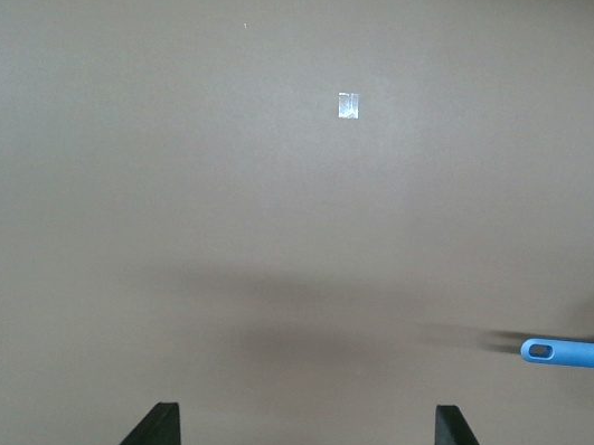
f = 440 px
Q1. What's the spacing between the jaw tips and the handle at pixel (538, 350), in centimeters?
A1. About 42.8 centimeters from the handle at pixel (538, 350).

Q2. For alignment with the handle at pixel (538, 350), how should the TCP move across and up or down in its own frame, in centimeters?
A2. It's 24.7 centimeters to the right and 8.6 centimeters down in the gripper's frame.

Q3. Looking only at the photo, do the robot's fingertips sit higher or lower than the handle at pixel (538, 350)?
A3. The robot's fingertips are lower in the photo.

